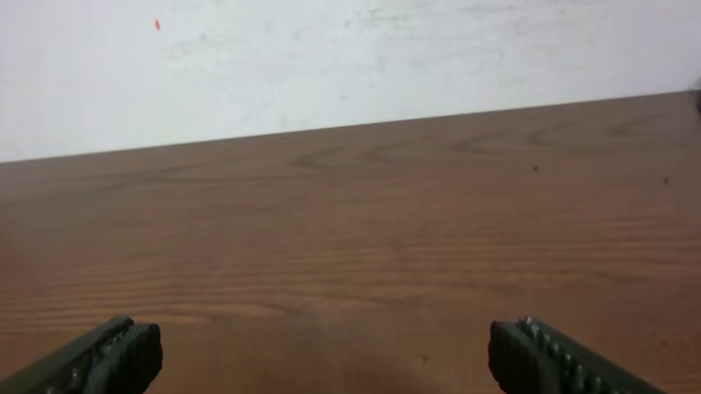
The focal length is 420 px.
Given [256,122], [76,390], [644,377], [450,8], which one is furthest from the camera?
[256,122]

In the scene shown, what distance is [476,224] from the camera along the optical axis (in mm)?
398

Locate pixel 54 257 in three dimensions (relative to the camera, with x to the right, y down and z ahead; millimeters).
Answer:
(-299, 61, 406)

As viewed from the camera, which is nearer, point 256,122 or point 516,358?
point 516,358

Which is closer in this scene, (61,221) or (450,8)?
(61,221)

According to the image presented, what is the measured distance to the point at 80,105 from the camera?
577 mm

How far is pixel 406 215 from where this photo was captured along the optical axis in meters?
0.420

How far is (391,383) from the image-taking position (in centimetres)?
26.8

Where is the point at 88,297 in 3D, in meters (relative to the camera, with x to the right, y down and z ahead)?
(-0.230, 0.088, 0.354)

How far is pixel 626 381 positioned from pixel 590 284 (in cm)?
29.0

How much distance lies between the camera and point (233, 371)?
0.283m

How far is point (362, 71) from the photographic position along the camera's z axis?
58.1cm

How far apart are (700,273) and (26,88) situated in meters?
0.782

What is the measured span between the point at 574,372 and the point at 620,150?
495mm

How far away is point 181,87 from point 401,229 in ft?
1.247

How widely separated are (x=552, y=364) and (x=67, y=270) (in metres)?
0.436

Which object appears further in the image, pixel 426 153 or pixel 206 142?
pixel 206 142

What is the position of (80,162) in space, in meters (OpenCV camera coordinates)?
(-0.398, -0.052, 0.595)

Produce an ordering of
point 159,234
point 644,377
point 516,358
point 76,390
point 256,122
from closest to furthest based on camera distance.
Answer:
point 76,390 < point 516,358 < point 644,377 < point 159,234 < point 256,122

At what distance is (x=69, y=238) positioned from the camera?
433mm

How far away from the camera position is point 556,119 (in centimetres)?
57.4

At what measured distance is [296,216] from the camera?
0.433 m

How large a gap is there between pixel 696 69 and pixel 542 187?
1.274 feet
